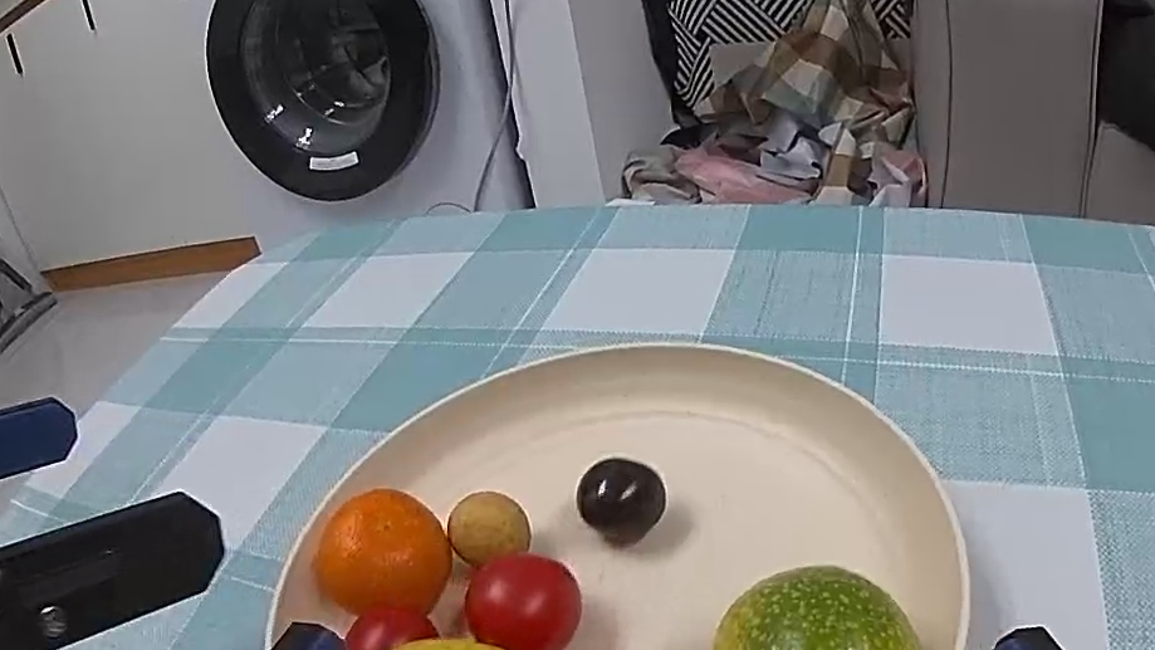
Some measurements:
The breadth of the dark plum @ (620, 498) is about 2.6 cm.
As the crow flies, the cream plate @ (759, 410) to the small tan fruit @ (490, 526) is 9.8 cm.
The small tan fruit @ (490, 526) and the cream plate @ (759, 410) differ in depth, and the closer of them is the small tan fruit.
